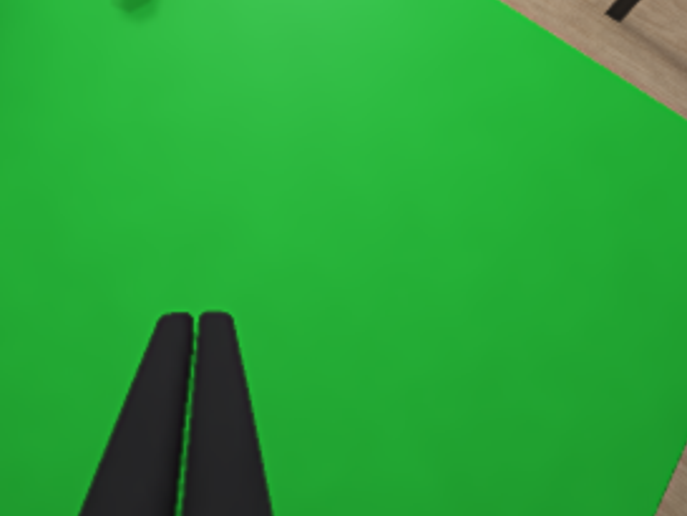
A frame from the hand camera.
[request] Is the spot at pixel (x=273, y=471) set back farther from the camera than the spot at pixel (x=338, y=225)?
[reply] Nope.
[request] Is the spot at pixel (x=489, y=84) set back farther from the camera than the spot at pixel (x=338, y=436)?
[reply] Yep.
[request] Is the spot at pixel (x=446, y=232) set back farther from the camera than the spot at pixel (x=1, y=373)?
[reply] Yep.
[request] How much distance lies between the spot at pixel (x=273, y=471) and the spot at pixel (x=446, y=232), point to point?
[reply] Approximately 165 millimetres.
